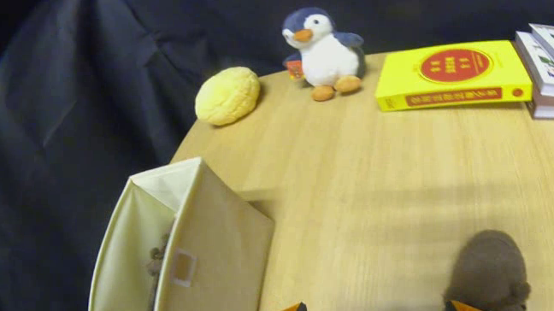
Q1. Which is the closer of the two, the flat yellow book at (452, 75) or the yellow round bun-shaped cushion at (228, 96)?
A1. The flat yellow book is the nearer one.

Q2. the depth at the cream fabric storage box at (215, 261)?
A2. It's about 28.5cm away.

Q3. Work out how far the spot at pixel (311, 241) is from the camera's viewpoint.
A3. About 35.7cm.

